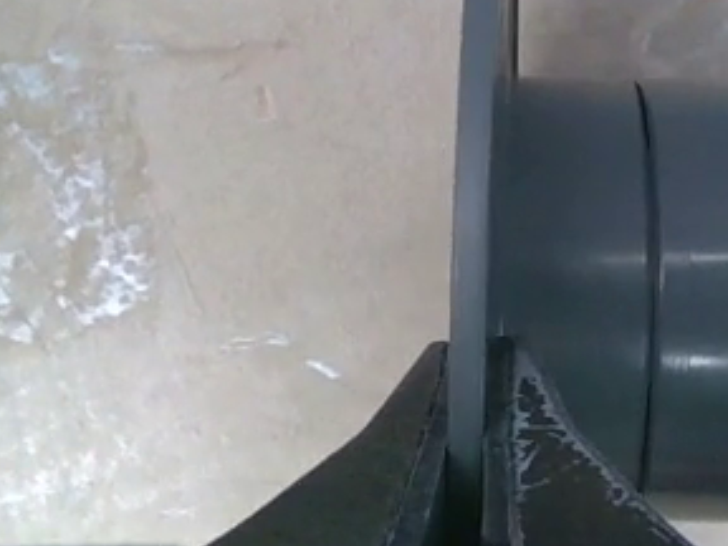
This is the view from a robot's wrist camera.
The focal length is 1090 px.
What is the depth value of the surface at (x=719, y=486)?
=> Its depth is about 6.4 in.
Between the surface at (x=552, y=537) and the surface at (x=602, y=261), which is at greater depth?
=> That would be the surface at (x=602, y=261).
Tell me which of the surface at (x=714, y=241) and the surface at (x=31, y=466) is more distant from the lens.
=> Farther: the surface at (x=31, y=466)
